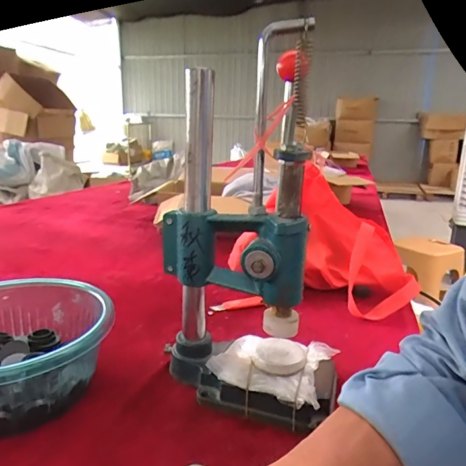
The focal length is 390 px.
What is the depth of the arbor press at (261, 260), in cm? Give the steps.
Edges: (271, 23), (295, 431)
Real size: about 43.7 cm
Apparent size = sqrt((295 - 271)^2 + (431 - 23)^2) = 409 px
Distance = focal length * real size / apparent size = 390 * 43.7 / 409 = 41.7 cm
